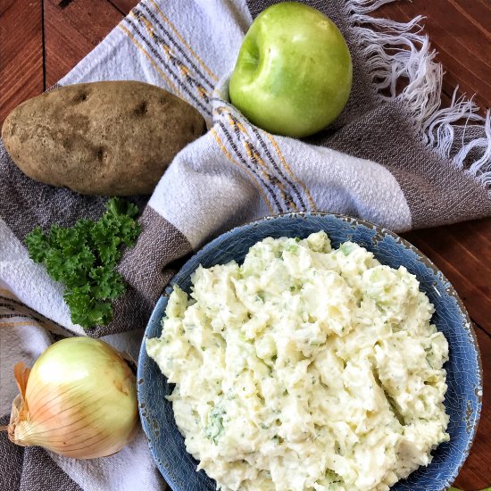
Prompt: To grasp the green apple, what opening width is needed? [cm] Tell me briefly.
Response: About 7.4 centimetres, judging by the image.

Prompt: Could you work out the distance between the curly parsley sprig at pixel column 87, row 260 and the green apple at pixel column 292, row 71? [cm] Tell me briefly.
Response: About 17.9 centimetres apart.

Prompt: Grasp planning: width of the curly parsley sprig? [cm] Tell me briefly.
Response: roughly 8.3 centimetres

Prompt: Give me the depth of the yellow onion. [cm] Answer in a sentence.
Response: I'd estimate 60.2 centimetres.

Prompt: depth from camera for the green apple
[cm] Tell me briefly.
Response: Somewhere near 60.2 centimetres.

Prompt: I'm wondering whether the yellow onion is less wide than 17 centimetres. (yes/no)
Response: Yes

